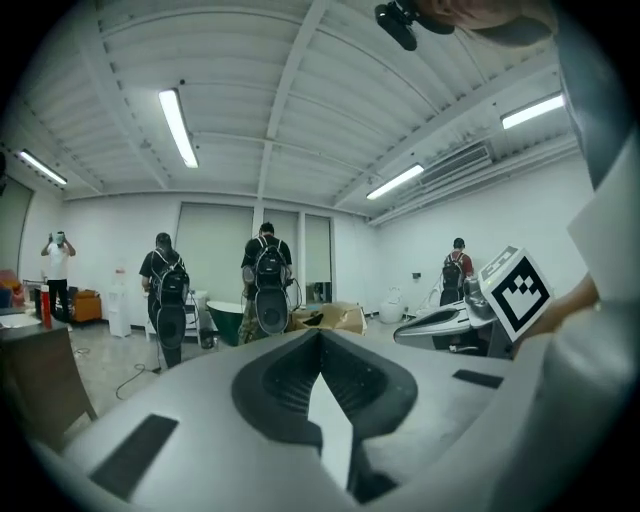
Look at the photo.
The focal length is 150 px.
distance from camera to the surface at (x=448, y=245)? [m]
It's about 2.694 m away.

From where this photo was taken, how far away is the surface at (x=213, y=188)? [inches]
It's roughly 101.2 in from the lens.

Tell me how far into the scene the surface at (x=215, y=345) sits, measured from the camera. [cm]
The camera is 174.2 cm from the surface at (x=215, y=345).

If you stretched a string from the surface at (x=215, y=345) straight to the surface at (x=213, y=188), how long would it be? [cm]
It's about 287.3 cm.

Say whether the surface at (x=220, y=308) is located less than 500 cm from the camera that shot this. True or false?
true

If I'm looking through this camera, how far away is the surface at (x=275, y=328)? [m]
Estimated at 1.400 m.

